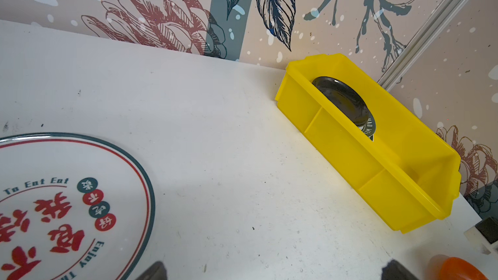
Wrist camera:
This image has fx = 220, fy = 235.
Which way is the white lettered plate at (47, 226) from the gripper, left or right? -> In this image, the white lettered plate at (47, 226) sits on the gripper's left.
the depth at the white lettered plate at (47, 226) (inches)? -> The white lettered plate at (47, 226) sits 8.5 in from the camera.
